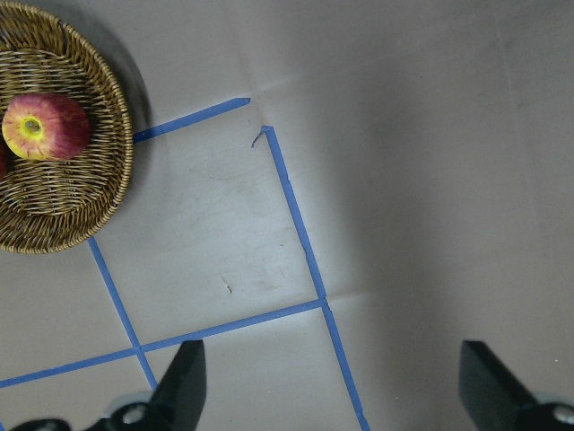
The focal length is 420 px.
Straight-line distance, the surface at <105, 46> to the surface at <72, 216>: 187 millimetres.
As the crow flies, the surface at <290, 223> to the surface at <482, 232> is 204 millimetres.
Comparing the surface at <152, 95> with the surface at <31, 295>, the nearer to the camera is the surface at <152, 95>.
From the viewpoint of this photo, the surface at <458, 401> is 486 millimetres away.
